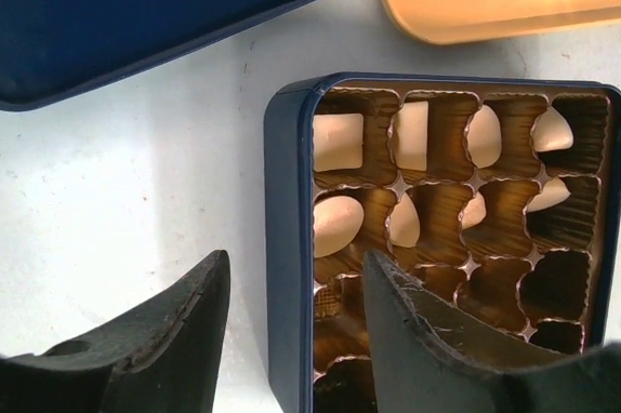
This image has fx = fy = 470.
Which direction, right or left, do you sweep the dark blue lid @ (45, 18) to get it closer to the gripper, as the camera sees it?
right
If x runs from the photo's left edge rightward, is the dark blue lid @ (45, 18)'s x minus the brown gridded insert @ (511, 269)'s x negative?
yes
